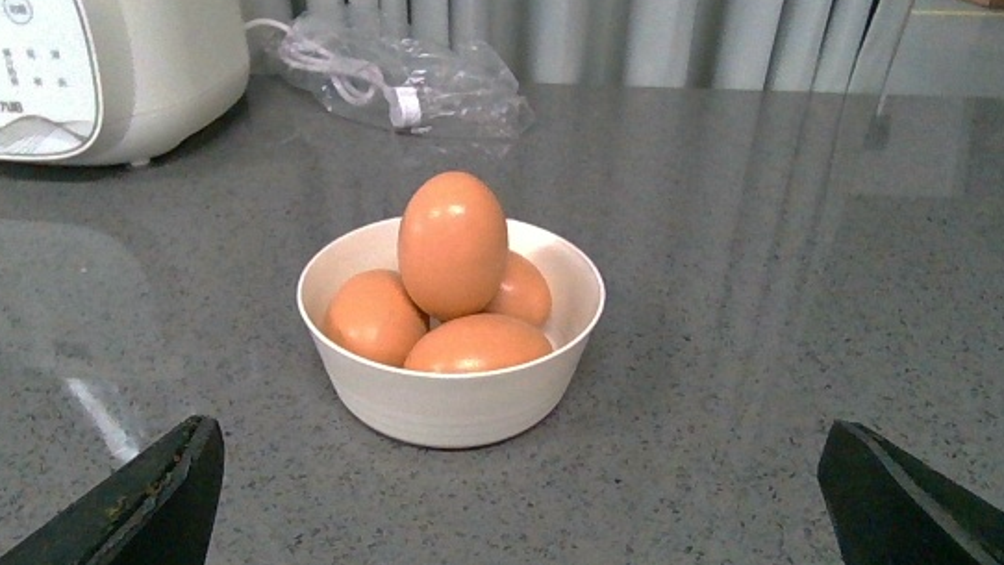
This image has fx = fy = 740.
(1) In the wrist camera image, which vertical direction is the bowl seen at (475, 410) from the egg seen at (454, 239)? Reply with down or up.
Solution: down
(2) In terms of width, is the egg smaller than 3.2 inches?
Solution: Yes
